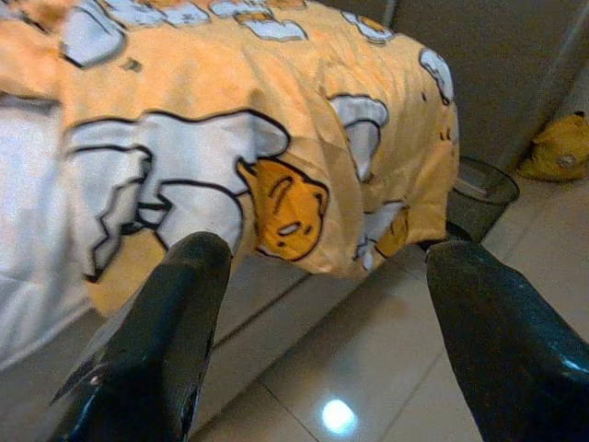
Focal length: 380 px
I'm trying to figure out if the point at (435, 57) or the point at (54, 24) is closer to the camera. Which?
=> the point at (54, 24)
The point at (312, 183) — depth (mm)?
=> That's 438mm.
How much deeper does the point at (357, 88) sit in the image than the point at (25, 87) (mm)?
=> The point at (357, 88) sits 194mm further back.
What's the distance from my viewpoint to the point at (359, 38) (mm)?
=> 738mm or so.
What depth does the camera see the point at (410, 188) at (mm)?
=> 782mm from the camera.
